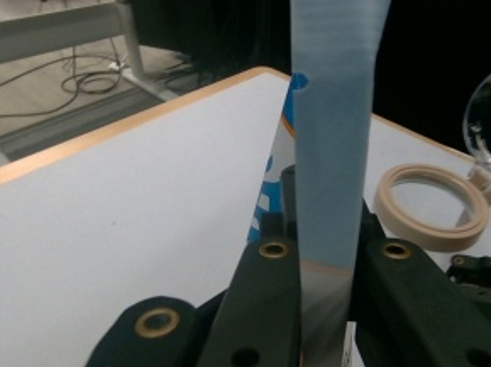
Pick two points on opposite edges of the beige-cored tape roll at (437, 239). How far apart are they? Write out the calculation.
Real size ≈ 7.4 cm
Opposite edges: (380, 185), (482, 230)
Size in pixels = √((482 − 380)² + (230 − 185)²) = 111 px
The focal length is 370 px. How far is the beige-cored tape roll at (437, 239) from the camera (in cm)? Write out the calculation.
Depth = focal length × real size / size in pixels = 370 × 7.4 / 111 = 24.7 cm
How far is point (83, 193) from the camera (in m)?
0.374
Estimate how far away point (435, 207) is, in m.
0.305
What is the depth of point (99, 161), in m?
0.413
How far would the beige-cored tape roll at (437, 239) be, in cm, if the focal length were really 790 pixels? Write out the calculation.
Depth = focal length × real size / size in pixels = 790 × 7.4 / 111 = 52.7 cm
